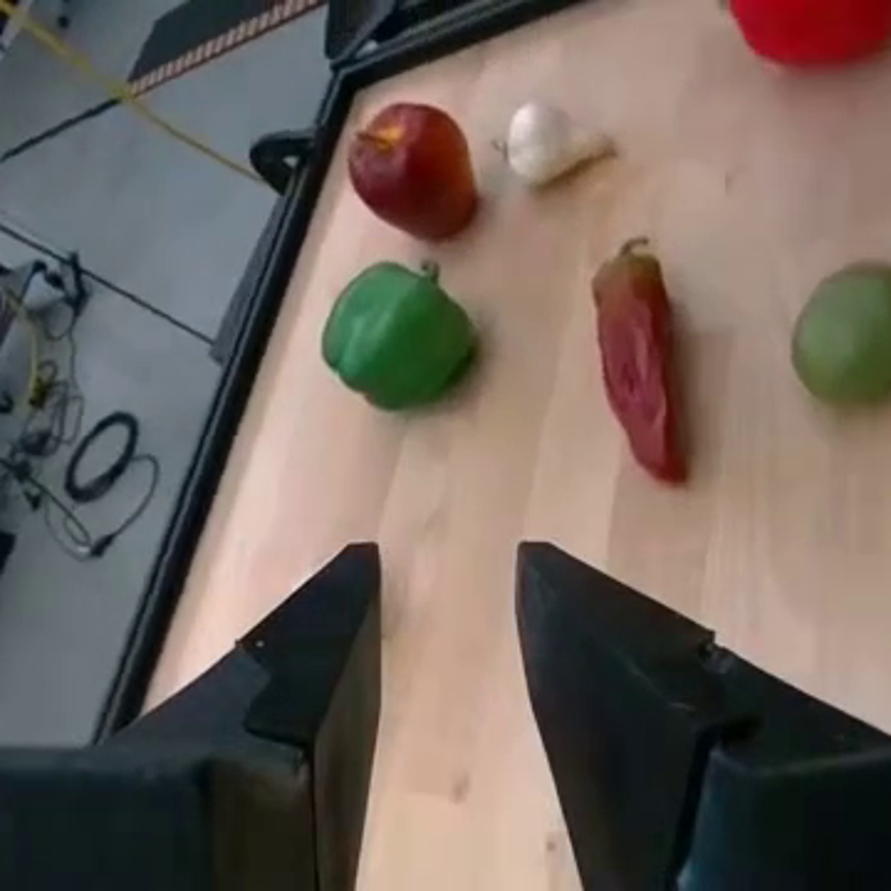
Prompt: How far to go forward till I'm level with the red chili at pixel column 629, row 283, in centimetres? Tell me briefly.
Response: 31.3 cm along the approach axis.

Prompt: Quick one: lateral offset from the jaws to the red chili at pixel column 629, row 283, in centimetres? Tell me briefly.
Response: Roughly 11.7 cm to the right for the red chili at pixel column 629, row 283.

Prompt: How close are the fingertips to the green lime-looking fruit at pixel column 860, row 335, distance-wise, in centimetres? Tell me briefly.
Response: About 28.9 cm from the green lime-looking fruit at pixel column 860, row 335.

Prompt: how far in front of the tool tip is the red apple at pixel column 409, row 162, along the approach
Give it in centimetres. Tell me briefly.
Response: 43.3 cm in the pointing direction.

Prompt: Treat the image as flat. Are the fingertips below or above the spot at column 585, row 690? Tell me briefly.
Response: In the image, the fingertips are above the spot at column 585, row 690.

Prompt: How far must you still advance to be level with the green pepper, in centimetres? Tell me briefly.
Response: About 35.1 cm along the axis.

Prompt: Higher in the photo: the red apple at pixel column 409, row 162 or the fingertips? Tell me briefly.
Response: In the photo, the red apple at pixel column 409, row 162 appears higher than the fingertips.

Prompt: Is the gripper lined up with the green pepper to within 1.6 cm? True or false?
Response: False

